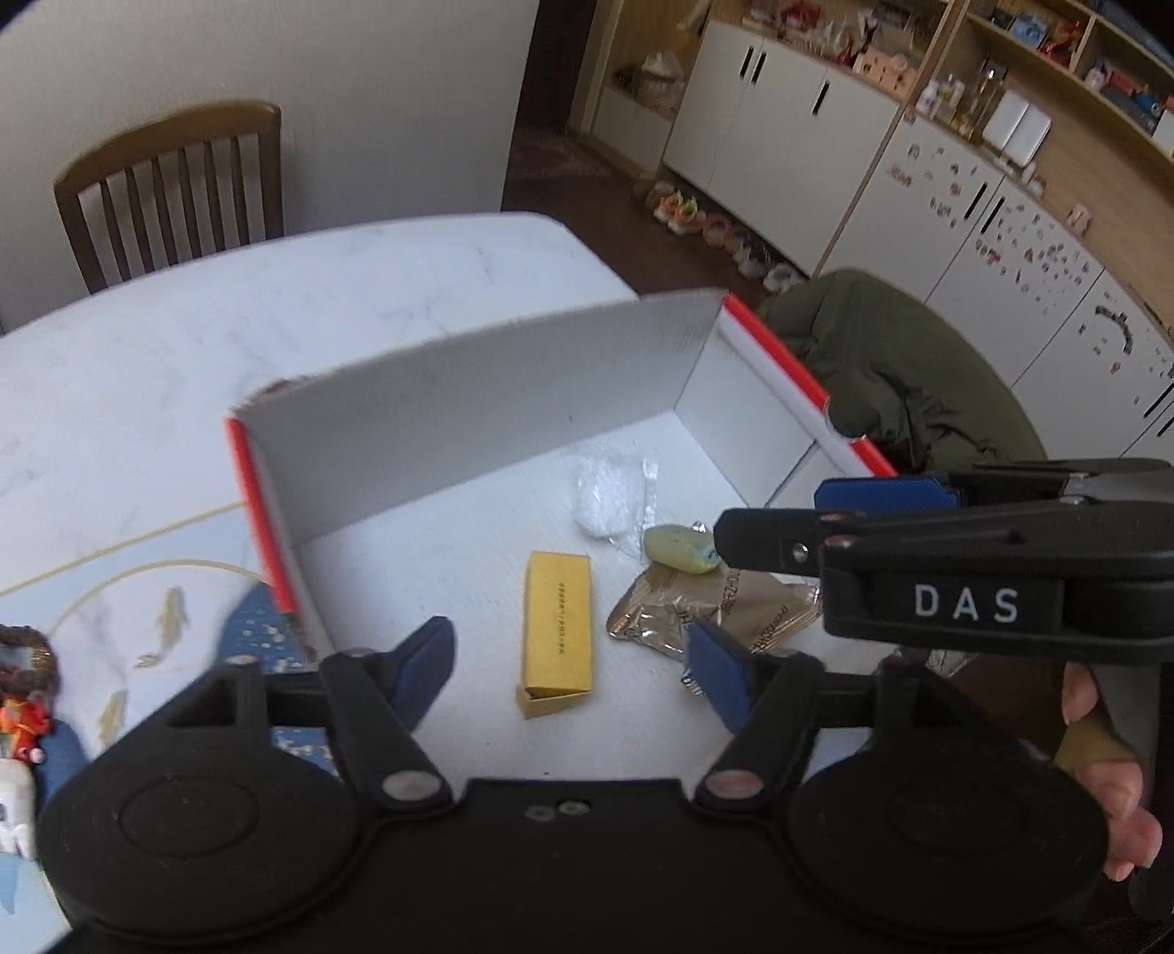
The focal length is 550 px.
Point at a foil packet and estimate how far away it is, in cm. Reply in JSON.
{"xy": [734, 605], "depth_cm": 25.2}
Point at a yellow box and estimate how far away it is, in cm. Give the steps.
Pixel: (557, 630)
Edges: (556, 701), (559, 553)
Apparent span = √((559 − 556)² + (701 − 553)²) = 148 px
Actual span ≈ 7.1 cm
Depth = focal length × actual span / apparent span = 550 × 7.1 / 148 = 26.4 cm
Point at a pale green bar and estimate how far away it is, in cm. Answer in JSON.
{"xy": [678, 549], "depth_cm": 28.8}
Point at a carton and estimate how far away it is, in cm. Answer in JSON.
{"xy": [469, 410], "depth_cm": 27.4}
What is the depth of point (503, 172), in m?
1.16
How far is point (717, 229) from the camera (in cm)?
211.9
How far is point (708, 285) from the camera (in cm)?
194.9
